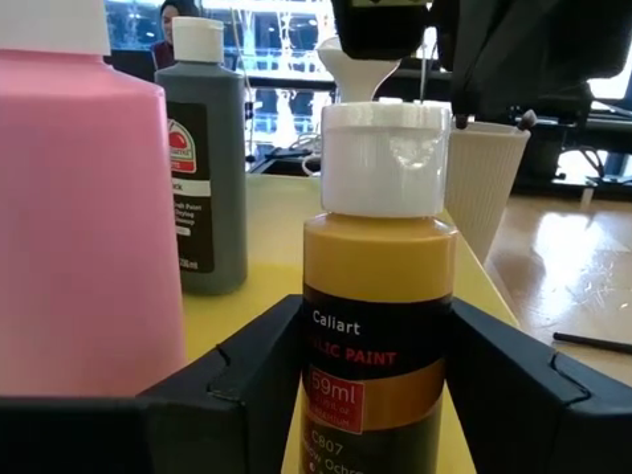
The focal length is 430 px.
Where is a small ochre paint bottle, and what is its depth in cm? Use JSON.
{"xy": [380, 246], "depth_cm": 8.0}
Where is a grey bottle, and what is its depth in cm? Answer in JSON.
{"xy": [203, 88], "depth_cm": 22.7}
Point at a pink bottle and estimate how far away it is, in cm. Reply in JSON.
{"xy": [41, 125], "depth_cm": 9.3}
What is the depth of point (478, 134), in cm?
28.4
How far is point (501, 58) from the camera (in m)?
0.135
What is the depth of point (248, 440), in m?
0.061
